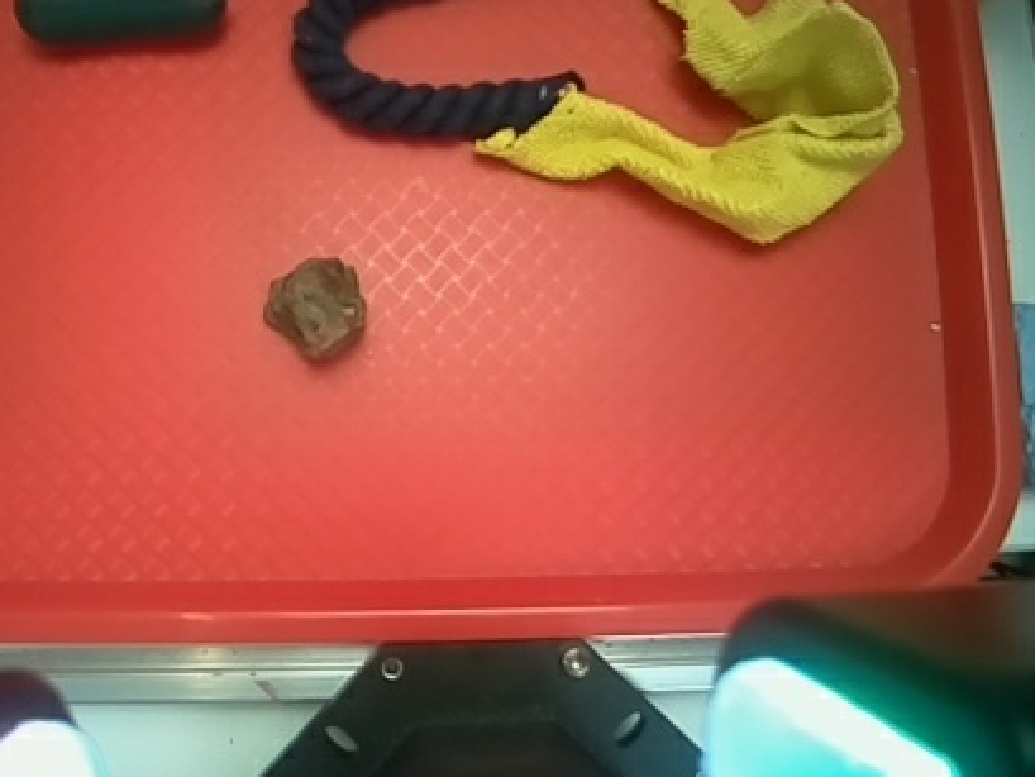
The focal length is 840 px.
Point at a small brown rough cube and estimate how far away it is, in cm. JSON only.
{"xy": [317, 304], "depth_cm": 26.0}
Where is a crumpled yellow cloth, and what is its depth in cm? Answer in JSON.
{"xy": [760, 186], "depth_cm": 27.3}
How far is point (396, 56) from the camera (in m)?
0.296
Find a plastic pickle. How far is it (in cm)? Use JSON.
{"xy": [120, 1], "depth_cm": 27.7}
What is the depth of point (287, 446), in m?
0.285
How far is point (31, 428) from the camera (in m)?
0.285
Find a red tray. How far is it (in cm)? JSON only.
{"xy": [408, 542], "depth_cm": 28.3}
